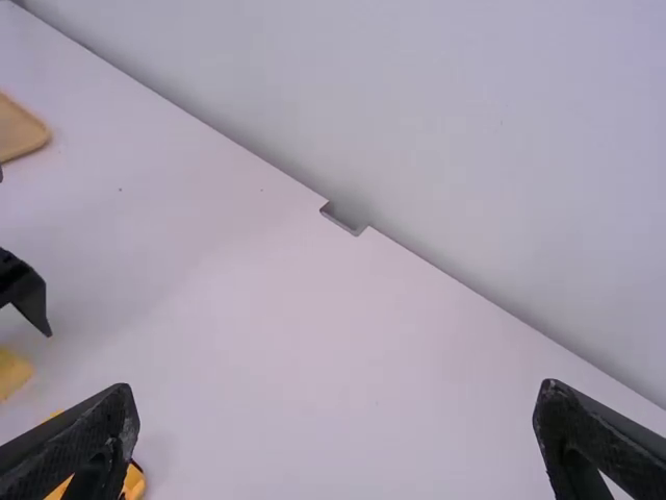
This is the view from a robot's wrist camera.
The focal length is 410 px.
How far off is the spot at pixel (491,349) from whoever took this picture? Round it.
47 cm

Tell me whether the spot at pixel (231,447) is closer to the camera than the spot at pixel (343,220). True or false?
true

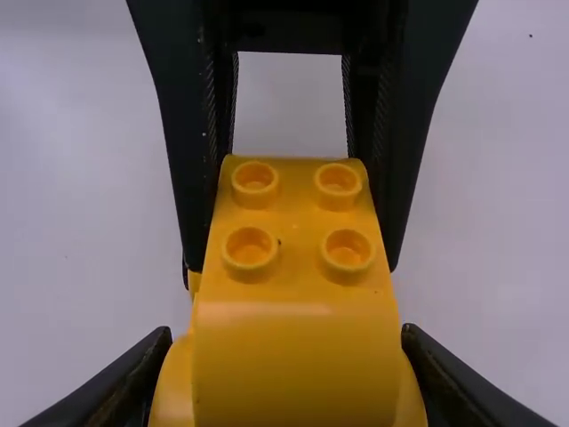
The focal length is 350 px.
How far off is the spot at pixel (555,318) from whoever took this picture? Round it.
12 cm

Tell me whether the spot at pixel (474,103) is closer to the camera than the spot at pixel (332,221). True or false?
false

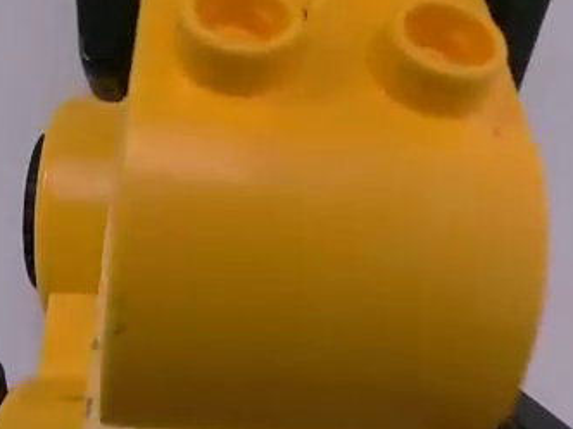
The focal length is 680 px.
How far off is the spot at pixel (271,367) from whoever took this picture? Round it.
5 cm

Tell me whether the spot at pixel (45,149) is closer to the camera than the spot at pixel (461,73). True or false?
false

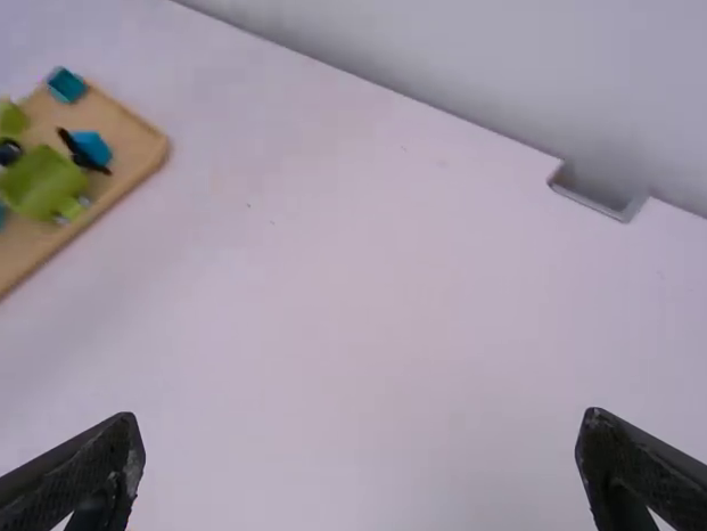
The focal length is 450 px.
How far off is the spot at pixel (34,474) from whoever took this picture? Round it.
7 cm

Tell me whether the spot at pixel (486,137) is closer to the camera than the spot at pixel (590,47). True or false?
false

